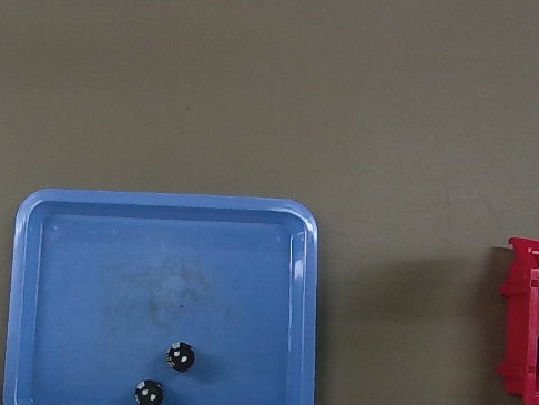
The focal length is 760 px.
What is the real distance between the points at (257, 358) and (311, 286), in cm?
9.9
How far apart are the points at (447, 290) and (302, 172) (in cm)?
21.0
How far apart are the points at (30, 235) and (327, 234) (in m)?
0.335
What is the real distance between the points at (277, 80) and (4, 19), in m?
0.327
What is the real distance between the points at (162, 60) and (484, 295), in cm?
45.5
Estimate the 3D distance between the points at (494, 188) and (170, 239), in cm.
37.7
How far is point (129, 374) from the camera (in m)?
0.845
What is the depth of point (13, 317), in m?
0.833
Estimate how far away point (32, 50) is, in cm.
88.8
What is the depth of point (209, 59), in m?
0.887
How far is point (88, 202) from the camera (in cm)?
84.2
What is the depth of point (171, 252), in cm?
85.7
